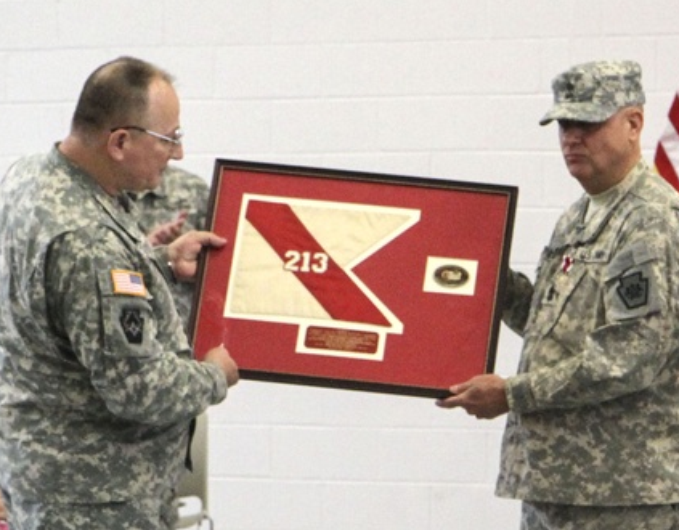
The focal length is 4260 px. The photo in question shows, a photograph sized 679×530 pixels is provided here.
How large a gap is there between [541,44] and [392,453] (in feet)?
5.77

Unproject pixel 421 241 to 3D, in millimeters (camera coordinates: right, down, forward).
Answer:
(178, -51, 9298)

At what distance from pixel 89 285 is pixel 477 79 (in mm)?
9403

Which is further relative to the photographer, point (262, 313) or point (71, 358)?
point (262, 313)

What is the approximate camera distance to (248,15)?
57.4 ft

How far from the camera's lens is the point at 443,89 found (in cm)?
1704

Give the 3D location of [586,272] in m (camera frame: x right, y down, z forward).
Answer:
(0.48, 0.01, 8.26)

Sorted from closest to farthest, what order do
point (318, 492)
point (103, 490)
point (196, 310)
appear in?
1. point (103, 490)
2. point (196, 310)
3. point (318, 492)

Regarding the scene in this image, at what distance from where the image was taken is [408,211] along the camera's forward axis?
9.35 m

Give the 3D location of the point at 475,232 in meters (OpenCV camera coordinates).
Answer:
(0.30, -0.07, 9.25)

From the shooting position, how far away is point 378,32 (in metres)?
17.2

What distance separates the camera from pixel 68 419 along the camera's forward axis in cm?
784

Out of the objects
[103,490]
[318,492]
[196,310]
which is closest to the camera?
[103,490]

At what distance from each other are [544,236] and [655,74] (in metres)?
0.81

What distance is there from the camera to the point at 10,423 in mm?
7925

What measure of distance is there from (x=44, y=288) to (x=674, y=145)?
6475mm

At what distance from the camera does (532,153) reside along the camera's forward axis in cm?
1682

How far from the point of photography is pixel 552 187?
16752 mm

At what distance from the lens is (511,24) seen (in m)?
16.9

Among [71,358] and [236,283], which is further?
[236,283]

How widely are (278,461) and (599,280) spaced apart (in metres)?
9.25

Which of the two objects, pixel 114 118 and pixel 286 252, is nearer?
pixel 114 118

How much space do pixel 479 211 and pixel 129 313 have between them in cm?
173
